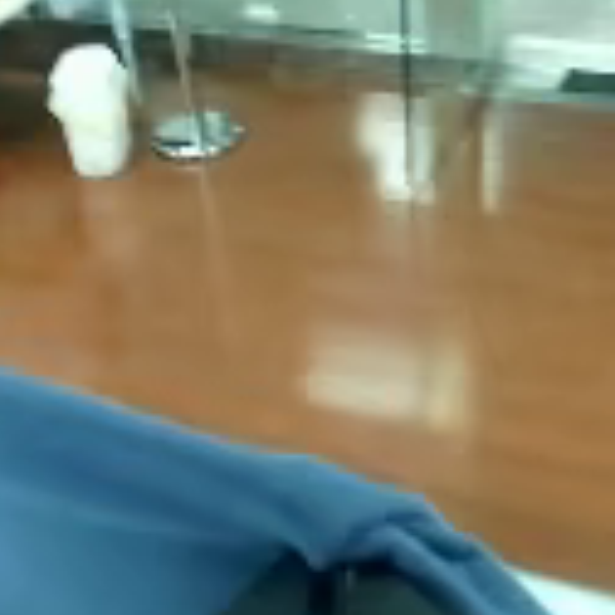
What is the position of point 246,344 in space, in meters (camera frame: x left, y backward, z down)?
(0.056, -1.027, 0.034)

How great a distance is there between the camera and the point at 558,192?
1.177 meters

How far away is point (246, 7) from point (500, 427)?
0.798m

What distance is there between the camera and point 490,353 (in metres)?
0.979

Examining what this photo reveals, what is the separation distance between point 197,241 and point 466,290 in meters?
0.294

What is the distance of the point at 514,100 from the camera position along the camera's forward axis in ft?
4.426

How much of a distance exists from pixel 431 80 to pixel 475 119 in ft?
0.329

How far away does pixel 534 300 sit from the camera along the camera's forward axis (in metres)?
1.033

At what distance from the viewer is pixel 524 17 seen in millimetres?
1364

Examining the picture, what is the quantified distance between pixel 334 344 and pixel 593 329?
0.756 feet

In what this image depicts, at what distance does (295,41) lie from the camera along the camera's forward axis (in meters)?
1.484

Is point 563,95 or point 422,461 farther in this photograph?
point 563,95

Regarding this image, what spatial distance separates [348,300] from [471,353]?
0.141 m

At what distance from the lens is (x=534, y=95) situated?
4.414 ft

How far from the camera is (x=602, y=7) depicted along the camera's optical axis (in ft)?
4.325

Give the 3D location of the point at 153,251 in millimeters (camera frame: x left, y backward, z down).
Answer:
(160, -1166, -58)

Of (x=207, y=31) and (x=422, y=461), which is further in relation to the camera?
(x=207, y=31)

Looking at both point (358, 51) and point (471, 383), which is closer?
point (471, 383)

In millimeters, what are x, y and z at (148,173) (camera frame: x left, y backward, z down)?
(183, -1297, -154)

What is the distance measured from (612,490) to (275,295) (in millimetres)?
389

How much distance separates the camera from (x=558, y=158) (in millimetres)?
1234
